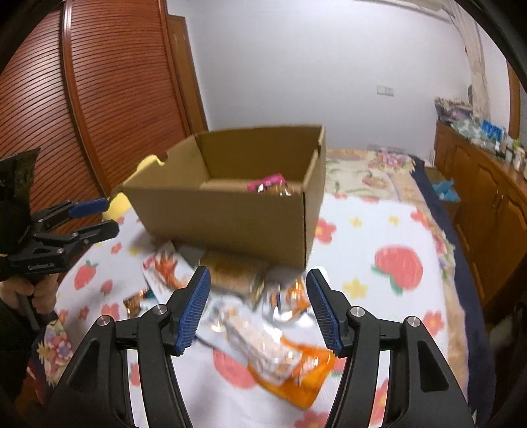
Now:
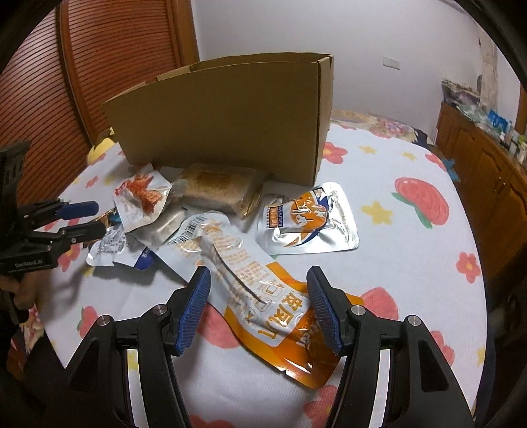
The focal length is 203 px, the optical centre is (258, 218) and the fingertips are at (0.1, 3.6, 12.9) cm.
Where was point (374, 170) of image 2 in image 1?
[359, 245]
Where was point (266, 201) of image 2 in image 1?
[268, 288]
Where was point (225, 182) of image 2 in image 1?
[237, 274]
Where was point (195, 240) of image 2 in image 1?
[220, 322]
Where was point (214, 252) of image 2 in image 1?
[234, 331]
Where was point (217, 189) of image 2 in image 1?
[232, 279]
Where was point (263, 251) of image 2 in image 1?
[268, 325]
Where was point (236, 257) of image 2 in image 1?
[251, 333]
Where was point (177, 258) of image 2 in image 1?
[210, 336]
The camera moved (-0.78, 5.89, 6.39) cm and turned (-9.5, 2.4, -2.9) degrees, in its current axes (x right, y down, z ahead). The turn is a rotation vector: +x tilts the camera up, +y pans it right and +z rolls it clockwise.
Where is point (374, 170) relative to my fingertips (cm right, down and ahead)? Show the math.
Same point in image 1: (359, 245)
Lens distortion: too large to triangulate
Depth by eye ≈ 21.1 cm
Right of the camera ≈ 14.1 cm
Down from the camera ≈ -5.8 cm
From the fingertips = (right, down, depth) - fingertips = (14.1, -5.8, 21.1) - (0.1, 3.6, 12.9) = (14.0, -9.4, 8.2) cm
Would closing now pinch that exact spot? no
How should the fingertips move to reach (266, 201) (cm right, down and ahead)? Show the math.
Same point in image 1: (268, 288)
Lens distortion: too large to triangulate
Depth by eye ≈ 18.3 cm
Right of the camera = (x - centre x) × depth / focal length = (266 - 258) × 18.3 / 203 = 0.7 cm
Down from the camera = (y - centre y) × depth / focal length = (201 - 218) × 18.3 / 203 = -1.5 cm
From the fingertips = (right, down, depth) - fingertips = (0.7, -1.5, 18.3) - (0.1, 3.6, 12.9) = (0.6, -5.1, 5.4) cm
Would closing now pinch that exact spot? no
